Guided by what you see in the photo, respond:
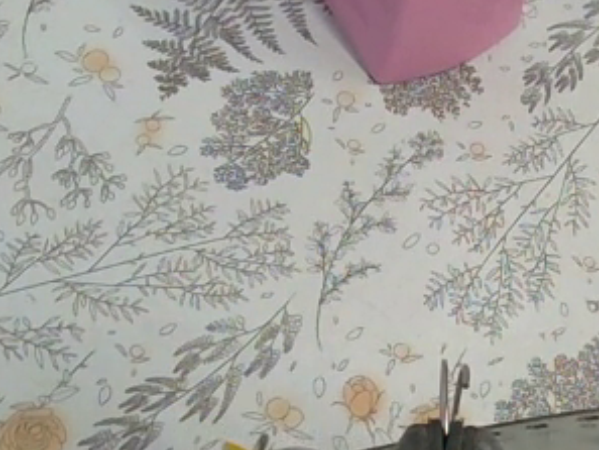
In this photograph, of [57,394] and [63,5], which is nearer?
[57,394]

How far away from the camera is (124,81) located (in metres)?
0.458

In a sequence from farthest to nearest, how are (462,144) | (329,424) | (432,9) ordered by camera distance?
(462,144) → (432,9) → (329,424)

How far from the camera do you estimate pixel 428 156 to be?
1.479 feet

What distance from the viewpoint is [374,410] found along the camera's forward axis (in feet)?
1.308

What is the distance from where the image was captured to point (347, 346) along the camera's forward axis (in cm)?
41.0

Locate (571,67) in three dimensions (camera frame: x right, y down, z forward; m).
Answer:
(0.151, -0.088, 0.477)

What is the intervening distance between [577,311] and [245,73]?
20.7cm

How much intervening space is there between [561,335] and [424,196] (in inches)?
3.89

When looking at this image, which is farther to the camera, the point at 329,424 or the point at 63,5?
the point at 63,5

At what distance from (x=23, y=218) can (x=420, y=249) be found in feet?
0.603

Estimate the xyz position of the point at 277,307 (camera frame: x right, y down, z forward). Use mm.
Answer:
(-9, 39, 416)

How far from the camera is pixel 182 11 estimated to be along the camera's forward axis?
47.6 centimetres

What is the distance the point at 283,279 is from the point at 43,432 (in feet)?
0.407

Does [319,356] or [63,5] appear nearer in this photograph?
[319,356]

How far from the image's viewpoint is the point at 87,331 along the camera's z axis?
0.408 meters

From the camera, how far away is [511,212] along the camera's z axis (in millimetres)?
441

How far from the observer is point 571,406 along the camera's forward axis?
403mm

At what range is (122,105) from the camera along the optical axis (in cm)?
45.3

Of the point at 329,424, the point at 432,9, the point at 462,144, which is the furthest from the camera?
the point at 462,144

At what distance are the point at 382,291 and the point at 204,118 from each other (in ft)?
0.402

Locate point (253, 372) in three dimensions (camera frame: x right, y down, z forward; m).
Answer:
(-0.020, 0.068, 0.404)

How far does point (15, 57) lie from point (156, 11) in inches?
2.79
